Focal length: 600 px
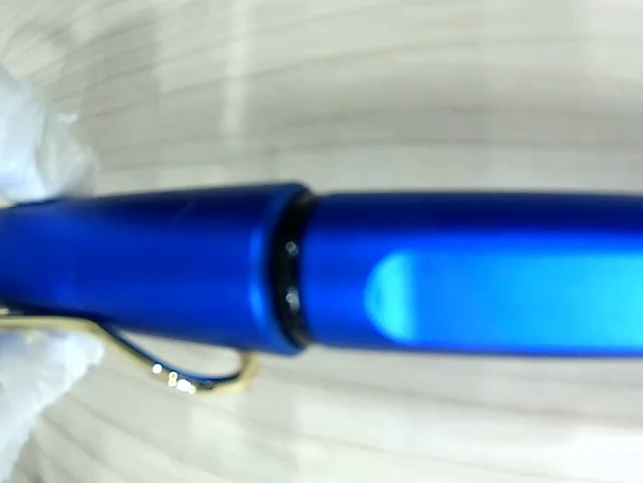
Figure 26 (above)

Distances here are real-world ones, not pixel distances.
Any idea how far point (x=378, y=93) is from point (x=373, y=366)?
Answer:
roughly 3.0 cm
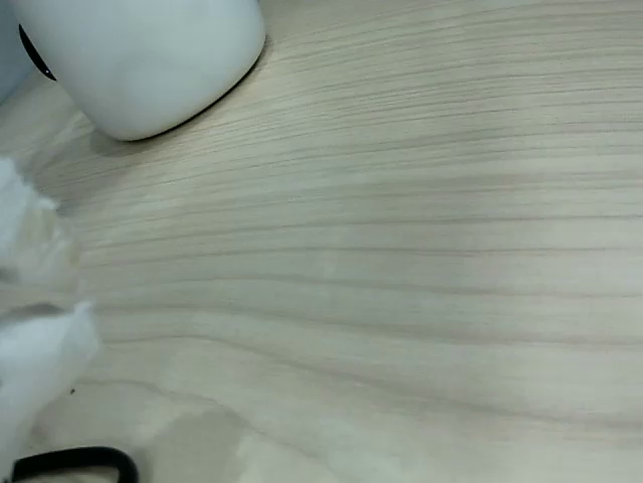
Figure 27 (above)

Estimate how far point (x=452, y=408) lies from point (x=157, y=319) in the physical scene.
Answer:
roughly 5.3 cm
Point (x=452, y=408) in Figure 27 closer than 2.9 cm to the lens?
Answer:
nope
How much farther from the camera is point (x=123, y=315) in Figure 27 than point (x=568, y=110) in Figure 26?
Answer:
4.7 cm
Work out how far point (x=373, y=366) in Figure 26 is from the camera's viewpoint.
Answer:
roughly 6.7 cm
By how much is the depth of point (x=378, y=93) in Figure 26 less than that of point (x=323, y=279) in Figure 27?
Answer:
2.1 cm
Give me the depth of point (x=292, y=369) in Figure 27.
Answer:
roughly 7.5 cm
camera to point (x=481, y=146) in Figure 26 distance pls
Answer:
roughly 5.7 cm
